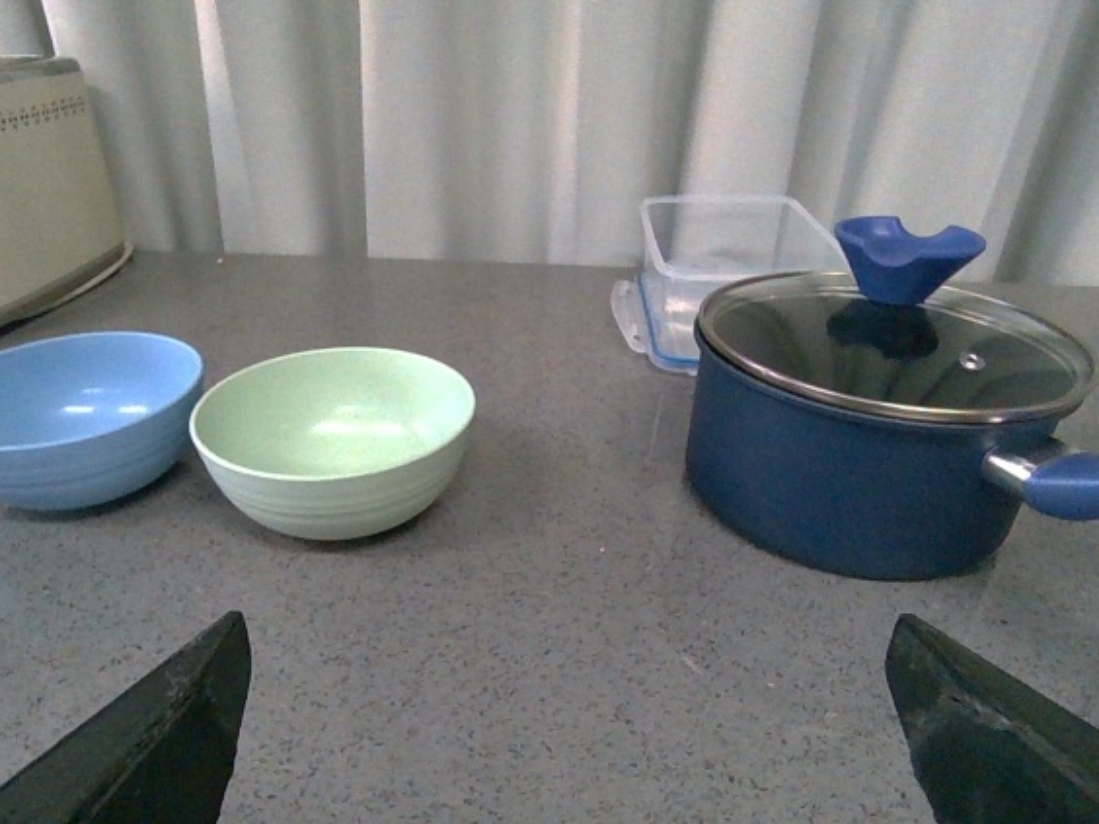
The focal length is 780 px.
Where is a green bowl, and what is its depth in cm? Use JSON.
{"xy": [330, 445], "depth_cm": 42.9}
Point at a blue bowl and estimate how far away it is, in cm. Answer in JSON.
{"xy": [67, 421], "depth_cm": 44.2}
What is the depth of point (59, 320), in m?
0.62
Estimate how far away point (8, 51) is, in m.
0.70
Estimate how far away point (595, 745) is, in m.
0.27
